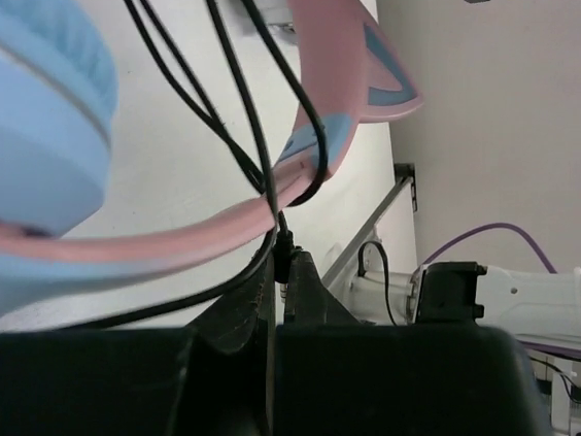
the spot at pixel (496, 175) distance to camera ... 0.71 m
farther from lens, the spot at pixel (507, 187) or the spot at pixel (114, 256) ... the spot at pixel (507, 187)
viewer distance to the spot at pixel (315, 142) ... 0.13 m
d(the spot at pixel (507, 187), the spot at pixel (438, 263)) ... 0.34 m
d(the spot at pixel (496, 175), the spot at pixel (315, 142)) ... 0.69 m
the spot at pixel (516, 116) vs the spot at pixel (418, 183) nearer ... the spot at pixel (516, 116)
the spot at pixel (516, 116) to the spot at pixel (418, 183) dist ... 0.21 m
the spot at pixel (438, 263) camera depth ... 0.47 m
